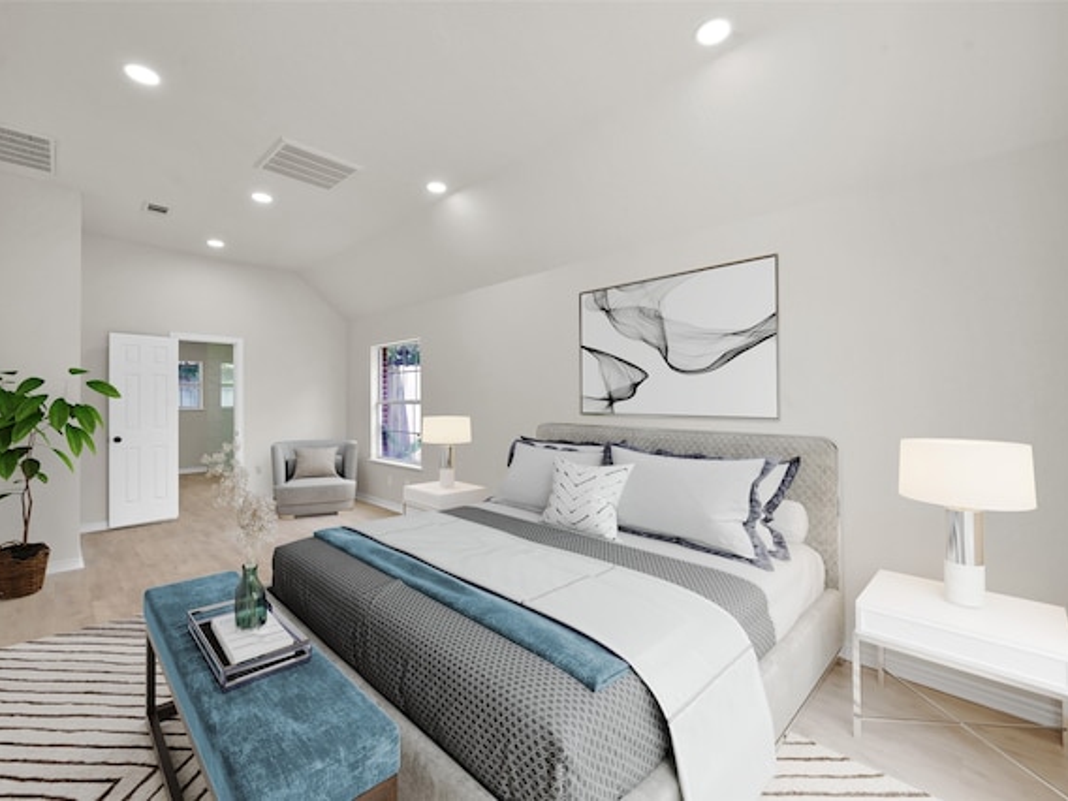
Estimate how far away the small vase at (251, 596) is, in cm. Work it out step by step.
Opposite edges: (249, 564), (251, 629)
Real size ≈ 20.3 cm
Size in the image = √((251 − 249)² + (629 − 564)²) = 65 px
Focal length ≈ 520 px
Depth = focal length × real size / size in the image = 520 × 20.3 / 65 = 162.4 cm
